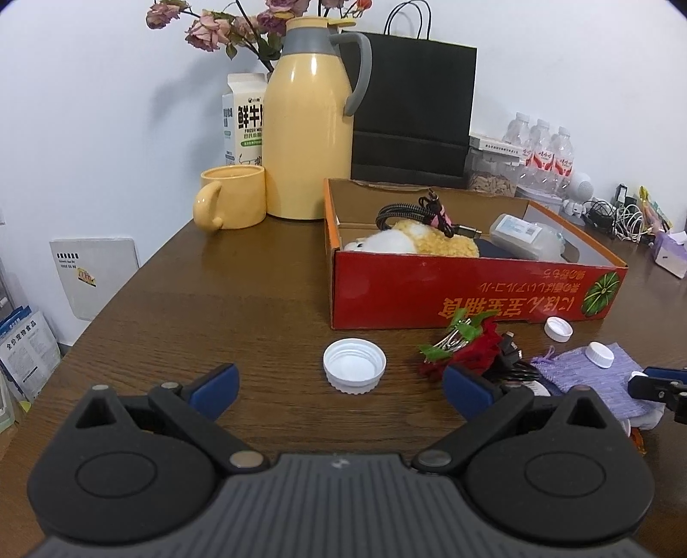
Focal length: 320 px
The camera's distance to point (x=228, y=235) comes out to 0.416 m.
The camera's distance to point (x=358, y=139) comes out to 0.542 m.
In the real scene, point (x=232, y=275) and point (x=332, y=441) are separated by 0.216 m, point to point.
Measured point to point, point (x=358, y=139) and point (x=150, y=239) are 0.619 m apart.
From the look of it, point (x=150, y=239) is 0.770 m from the camera.
Of point (x=232, y=275) and point (x=508, y=264), the one sitting further away is point (x=232, y=275).
The segment joining point (x=75, y=292) and point (x=228, y=235) has a length of 0.922 m.
Measured from the camera, point (x=75, y=292) is 0.862 m away.
